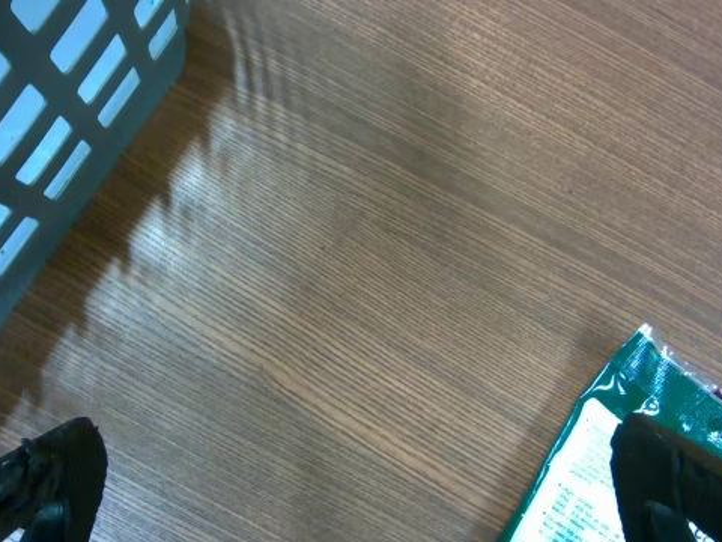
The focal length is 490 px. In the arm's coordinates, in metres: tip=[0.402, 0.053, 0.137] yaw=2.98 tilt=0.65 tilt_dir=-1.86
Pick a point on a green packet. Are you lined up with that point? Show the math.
Green packet: at (647, 383)
Spot straight below the gripper: (327, 395)
Offset right in the picture ≈ 0.164 m
Offset up in the picture ≈ 0.007 m
Picture right, in the arm's axes = (cos(yaw), sin(yaw)) = (cos(2.98), sin(2.98)) = (-0.987, 0.161)
Picture up, in the arm's axes = (-sin(yaw), cos(yaw)) = (-0.161, -0.987)
Move = offset right × picture right + offset up × picture up = 0.164 × (-0.987, 0.161) + 0.007 × (-0.161, -0.987) = (-0.163, 0.019) m
New position = tip + move = (0.402, 0.053) + (-0.163, 0.019) = (0.239, 0.072) m
Distance to move = √((-0.163)² + 0.019²) = 0.164 m
Lined up (within 0.02 m)? 0.164 ≥ 0.02, so no
